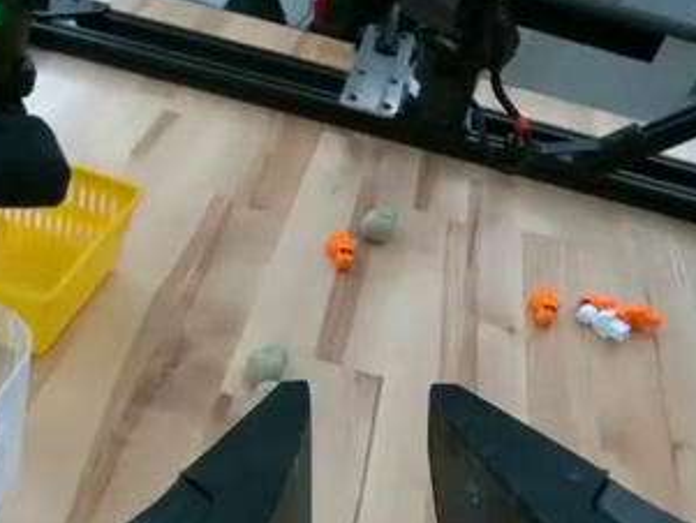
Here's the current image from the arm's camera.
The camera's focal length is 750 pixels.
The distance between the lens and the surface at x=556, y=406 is 455 millimeters.
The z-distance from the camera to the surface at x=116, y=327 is 427 millimeters.
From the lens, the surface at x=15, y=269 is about 441 millimeters away.
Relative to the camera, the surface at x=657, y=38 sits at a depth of 903 millimeters.
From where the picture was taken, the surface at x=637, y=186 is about 656 millimeters away.
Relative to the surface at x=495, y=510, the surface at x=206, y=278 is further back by 397 millimeters.
